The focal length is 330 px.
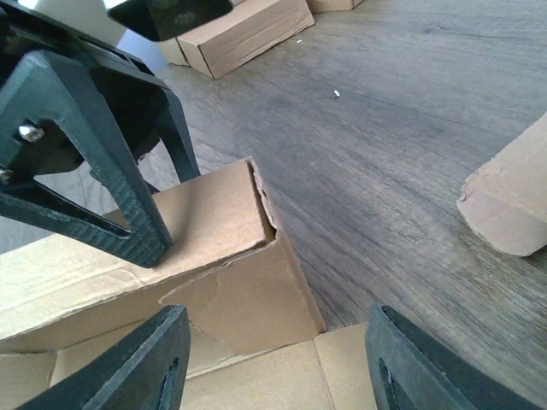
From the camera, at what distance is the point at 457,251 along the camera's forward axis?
0.626 ft

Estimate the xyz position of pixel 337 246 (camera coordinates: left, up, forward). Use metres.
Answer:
(-0.043, -0.027, 0.220)

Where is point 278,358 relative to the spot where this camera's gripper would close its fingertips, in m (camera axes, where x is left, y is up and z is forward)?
(-0.002, -0.049, 0.085)

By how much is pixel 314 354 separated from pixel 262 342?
0.028 metres

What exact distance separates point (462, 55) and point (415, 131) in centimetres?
12.4

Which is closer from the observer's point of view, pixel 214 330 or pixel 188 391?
pixel 214 330

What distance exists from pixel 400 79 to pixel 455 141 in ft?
0.368

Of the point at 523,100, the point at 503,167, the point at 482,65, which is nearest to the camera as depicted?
the point at 503,167

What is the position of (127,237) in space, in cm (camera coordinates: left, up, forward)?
(5.6, -1.3, 13.0)

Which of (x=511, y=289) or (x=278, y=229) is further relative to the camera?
(x=511, y=289)

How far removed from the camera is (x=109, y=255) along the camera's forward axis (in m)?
0.144

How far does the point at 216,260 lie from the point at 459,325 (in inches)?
4.97

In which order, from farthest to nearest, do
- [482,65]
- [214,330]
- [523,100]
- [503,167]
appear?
[482,65], [523,100], [503,167], [214,330]

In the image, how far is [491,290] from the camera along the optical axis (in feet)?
0.559

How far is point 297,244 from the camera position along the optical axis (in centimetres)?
23.1

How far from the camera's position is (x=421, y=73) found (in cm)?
32.9

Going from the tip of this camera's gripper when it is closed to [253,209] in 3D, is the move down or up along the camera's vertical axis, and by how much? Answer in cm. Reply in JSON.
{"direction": "up", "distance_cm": 3.2}

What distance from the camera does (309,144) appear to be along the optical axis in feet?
1.001

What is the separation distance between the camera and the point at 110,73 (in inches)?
5.59

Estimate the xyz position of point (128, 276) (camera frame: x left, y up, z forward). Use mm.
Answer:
(58, -29, 135)

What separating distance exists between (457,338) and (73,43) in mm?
216

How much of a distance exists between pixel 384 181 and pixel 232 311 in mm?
153

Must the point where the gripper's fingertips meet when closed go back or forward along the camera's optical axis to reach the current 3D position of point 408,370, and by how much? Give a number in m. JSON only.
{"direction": "back", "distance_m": 0.024}

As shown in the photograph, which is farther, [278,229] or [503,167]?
[503,167]

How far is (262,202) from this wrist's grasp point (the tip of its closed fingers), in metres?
0.059

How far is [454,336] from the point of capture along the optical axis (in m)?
0.161

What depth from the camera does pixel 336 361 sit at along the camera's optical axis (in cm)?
16.9
